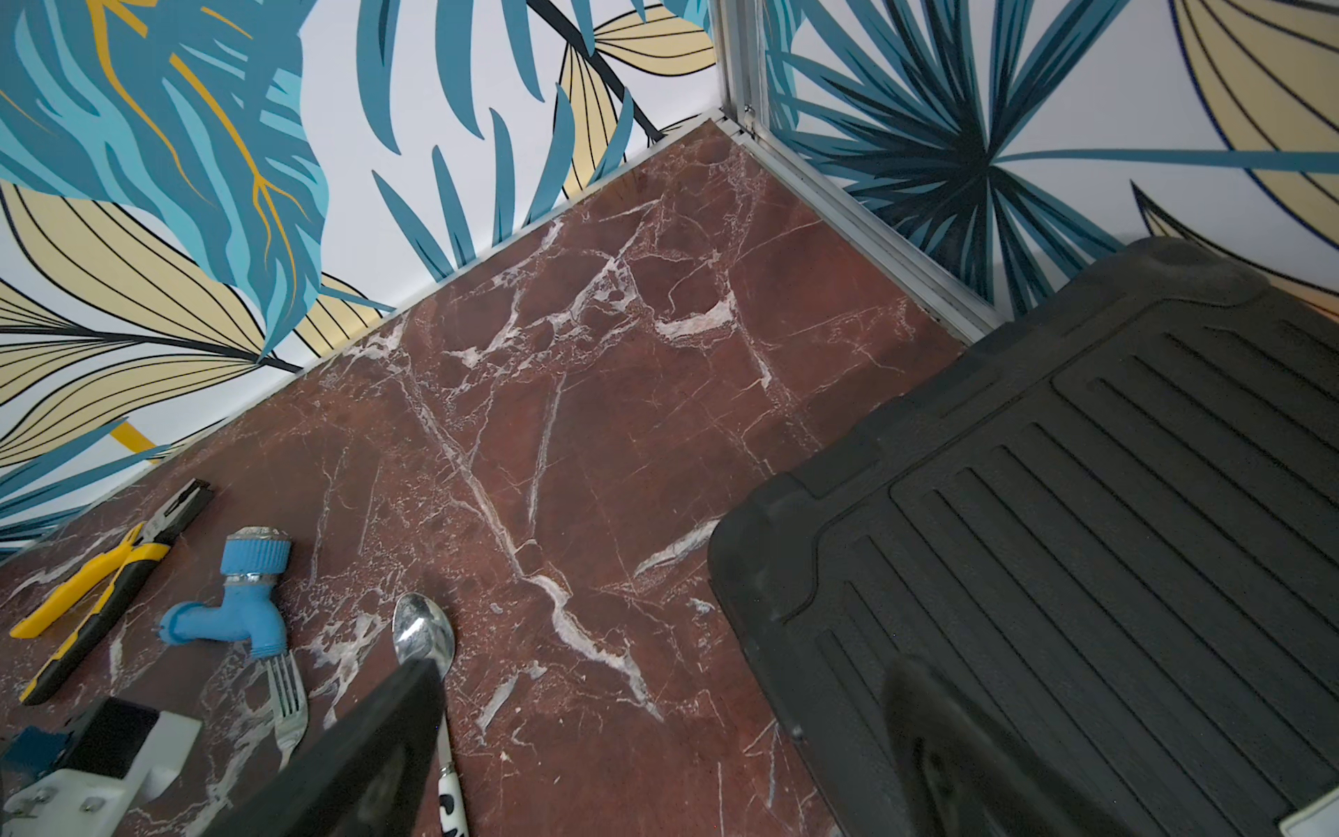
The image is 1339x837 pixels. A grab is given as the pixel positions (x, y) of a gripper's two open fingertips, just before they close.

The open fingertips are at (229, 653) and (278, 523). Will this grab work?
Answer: Yes

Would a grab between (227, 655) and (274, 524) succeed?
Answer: Yes

